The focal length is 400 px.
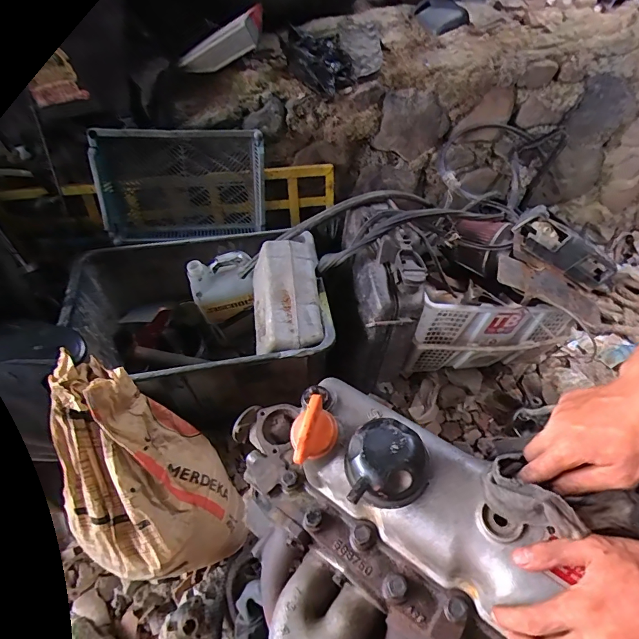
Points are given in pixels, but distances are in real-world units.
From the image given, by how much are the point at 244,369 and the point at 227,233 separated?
422 millimetres

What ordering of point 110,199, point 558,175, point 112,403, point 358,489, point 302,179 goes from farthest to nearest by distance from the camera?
1. point 558,175
2. point 302,179
3. point 110,199
4. point 112,403
5. point 358,489

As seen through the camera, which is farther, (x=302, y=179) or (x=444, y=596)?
(x=302, y=179)

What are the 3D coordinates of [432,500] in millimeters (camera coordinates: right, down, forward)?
(110, 175, 391)

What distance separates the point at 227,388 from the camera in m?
0.917

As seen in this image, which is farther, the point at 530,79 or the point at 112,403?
the point at 530,79

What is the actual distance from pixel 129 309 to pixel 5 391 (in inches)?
16.69

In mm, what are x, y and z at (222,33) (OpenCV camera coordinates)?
(-208, -616, 853)

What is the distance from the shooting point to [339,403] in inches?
18.53

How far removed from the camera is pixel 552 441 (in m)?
0.359

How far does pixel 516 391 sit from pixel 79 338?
3.765 ft

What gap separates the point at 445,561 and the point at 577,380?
92.7 cm

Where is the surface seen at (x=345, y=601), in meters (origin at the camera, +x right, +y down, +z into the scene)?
(0.028, 0.302, 0.436)

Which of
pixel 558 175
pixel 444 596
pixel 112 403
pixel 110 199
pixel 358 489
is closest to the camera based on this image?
pixel 358 489

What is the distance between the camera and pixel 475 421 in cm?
113.9

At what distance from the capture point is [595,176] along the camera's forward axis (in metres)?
1.251

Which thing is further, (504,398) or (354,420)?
(504,398)

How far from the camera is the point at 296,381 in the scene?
0.955 metres

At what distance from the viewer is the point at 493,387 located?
120.5 cm

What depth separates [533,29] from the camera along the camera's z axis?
101.4cm

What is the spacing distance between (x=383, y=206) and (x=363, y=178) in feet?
0.585

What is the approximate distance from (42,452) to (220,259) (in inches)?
21.30

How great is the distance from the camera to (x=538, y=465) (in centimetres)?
35.6
